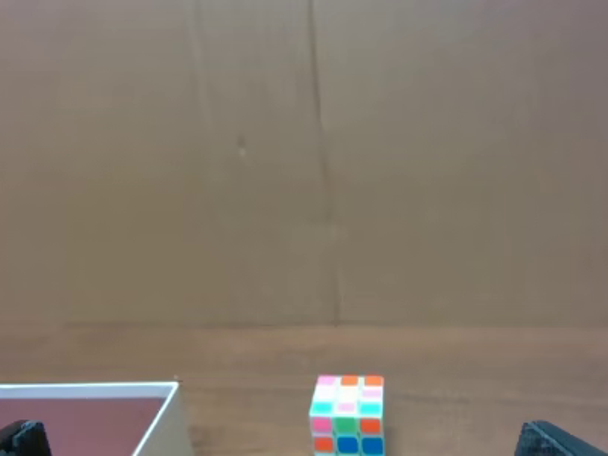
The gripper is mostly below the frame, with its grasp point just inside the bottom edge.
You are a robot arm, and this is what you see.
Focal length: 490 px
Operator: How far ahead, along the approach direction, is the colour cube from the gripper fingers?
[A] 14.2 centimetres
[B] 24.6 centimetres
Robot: B
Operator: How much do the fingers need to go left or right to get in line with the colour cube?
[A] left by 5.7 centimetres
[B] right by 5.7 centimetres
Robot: B
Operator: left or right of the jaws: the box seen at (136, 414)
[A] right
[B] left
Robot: B
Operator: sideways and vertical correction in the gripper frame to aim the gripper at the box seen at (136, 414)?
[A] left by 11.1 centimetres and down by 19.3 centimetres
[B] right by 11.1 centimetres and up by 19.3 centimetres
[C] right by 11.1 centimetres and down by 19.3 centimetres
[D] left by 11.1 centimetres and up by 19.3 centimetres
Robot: A
